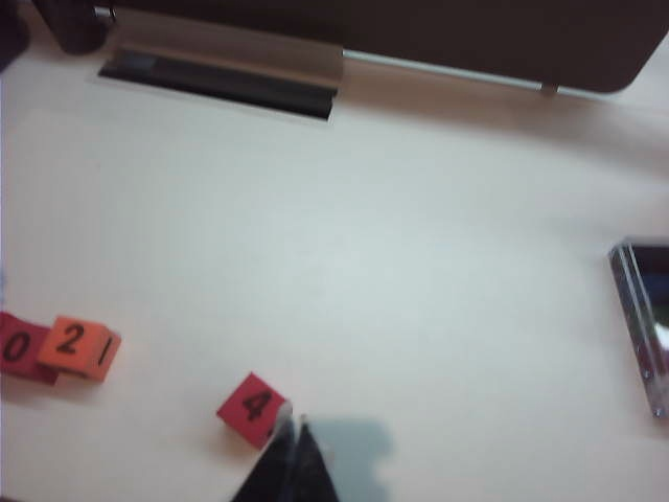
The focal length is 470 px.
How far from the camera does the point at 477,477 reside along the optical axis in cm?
47.6

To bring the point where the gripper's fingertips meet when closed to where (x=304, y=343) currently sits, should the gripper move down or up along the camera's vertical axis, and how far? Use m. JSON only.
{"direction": "down", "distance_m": 0.070}

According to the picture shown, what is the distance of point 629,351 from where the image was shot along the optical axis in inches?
21.33

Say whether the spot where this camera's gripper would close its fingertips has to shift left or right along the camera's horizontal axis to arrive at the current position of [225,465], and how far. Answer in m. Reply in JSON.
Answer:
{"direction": "left", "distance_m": 0.106}

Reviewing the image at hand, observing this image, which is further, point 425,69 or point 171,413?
point 425,69

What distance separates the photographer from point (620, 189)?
65.5 centimetres

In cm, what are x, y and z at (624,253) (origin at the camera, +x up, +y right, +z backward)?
(-0.5, 34.1, -57.4)

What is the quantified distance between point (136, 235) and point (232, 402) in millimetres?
271

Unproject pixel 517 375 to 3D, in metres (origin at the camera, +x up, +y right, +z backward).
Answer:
(-0.140, 0.196, -0.527)

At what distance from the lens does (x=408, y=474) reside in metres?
0.476

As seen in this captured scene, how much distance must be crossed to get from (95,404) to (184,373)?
0.093 meters

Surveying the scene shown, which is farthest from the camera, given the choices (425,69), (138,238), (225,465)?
(425,69)

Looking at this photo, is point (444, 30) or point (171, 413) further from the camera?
point (444, 30)

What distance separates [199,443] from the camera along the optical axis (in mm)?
486

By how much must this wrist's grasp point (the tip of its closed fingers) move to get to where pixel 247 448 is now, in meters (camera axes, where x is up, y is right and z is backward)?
(-0.164, -0.086, -0.389)

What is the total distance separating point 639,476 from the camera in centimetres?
47.9

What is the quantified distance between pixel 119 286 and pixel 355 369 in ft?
0.980

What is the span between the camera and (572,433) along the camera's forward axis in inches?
19.60

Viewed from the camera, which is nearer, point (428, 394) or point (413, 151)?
point (428, 394)

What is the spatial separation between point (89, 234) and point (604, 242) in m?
0.658

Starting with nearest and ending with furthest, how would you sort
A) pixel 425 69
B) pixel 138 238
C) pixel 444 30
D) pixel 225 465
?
pixel 225 465, pixel 138 238, pixel 444 30, pixel 425 69

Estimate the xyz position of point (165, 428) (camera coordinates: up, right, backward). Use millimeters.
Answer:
(-184, -180, -493)

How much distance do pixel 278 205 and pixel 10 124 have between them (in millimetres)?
422

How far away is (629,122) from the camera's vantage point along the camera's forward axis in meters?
0.717

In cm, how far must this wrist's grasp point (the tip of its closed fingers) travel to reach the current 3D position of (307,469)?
1.4

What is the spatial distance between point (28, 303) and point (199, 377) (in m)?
0.228

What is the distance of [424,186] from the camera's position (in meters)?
0.652
